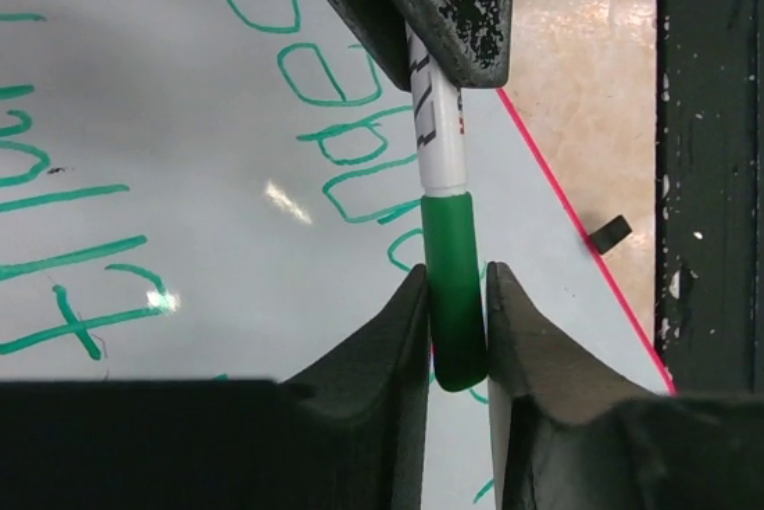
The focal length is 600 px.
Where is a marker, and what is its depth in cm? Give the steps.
Pixel: (447, 210)
Opposite edges: (436, 62), (462, 389)
Span in the image = √((462 - 436)² + (389 - 62)²) = 328 px
Real span ≈ 6.9 cm
Distance = focal length × real span / span in the image = 600 × 6.9 / 328 = 12.6 cm
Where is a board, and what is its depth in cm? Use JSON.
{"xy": [140, 189], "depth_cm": 20.3}
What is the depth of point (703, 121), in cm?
39.2
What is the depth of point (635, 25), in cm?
39.1
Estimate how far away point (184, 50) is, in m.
0.231
